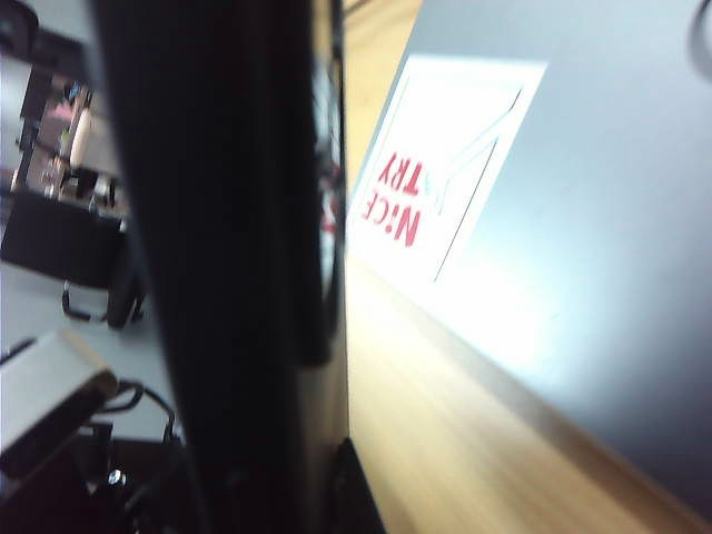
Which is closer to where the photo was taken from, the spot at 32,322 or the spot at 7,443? spot at 7,443
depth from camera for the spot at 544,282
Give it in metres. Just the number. 0.158
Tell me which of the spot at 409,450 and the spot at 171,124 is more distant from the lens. spot at 409,450
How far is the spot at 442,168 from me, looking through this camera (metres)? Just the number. 0.208
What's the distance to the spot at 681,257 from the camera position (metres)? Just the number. 0.126
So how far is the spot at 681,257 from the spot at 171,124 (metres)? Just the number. 0.126
